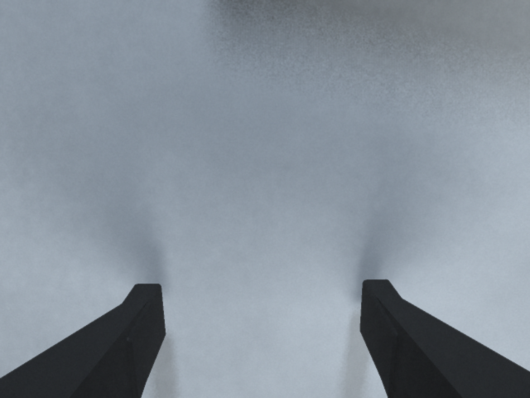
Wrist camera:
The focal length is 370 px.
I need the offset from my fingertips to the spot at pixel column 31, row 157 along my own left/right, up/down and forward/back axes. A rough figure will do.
left: 8cm, then up: 5cm, then forward: 1cm
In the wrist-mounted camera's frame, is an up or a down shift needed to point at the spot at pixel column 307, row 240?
up
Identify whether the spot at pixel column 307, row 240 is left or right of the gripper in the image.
right
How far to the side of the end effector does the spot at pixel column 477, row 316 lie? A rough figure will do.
right: 8cm
